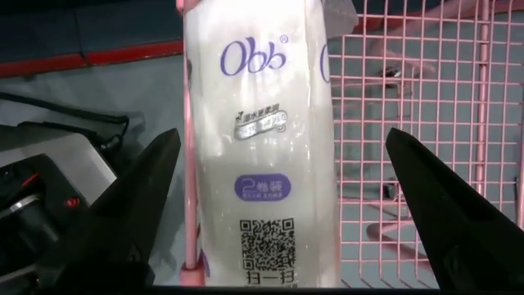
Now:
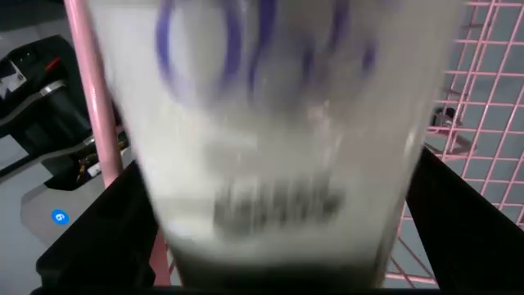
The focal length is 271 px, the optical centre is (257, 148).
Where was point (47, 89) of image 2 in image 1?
[18, 205]
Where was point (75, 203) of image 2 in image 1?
out of view
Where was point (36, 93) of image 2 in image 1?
[6, 209]
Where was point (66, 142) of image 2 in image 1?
[28, 259]
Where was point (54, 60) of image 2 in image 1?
[32, 176]
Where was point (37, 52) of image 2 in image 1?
[16, 170]
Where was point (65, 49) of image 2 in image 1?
[47, 165]
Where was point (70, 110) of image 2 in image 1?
[39, 222]
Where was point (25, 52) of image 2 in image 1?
[4, 171]
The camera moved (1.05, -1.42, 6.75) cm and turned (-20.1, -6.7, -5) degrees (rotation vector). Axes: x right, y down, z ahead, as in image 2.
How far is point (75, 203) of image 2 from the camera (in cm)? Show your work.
In image 1: out of view, so can't triangulate
Estimated depth ≈ 74.9 cm
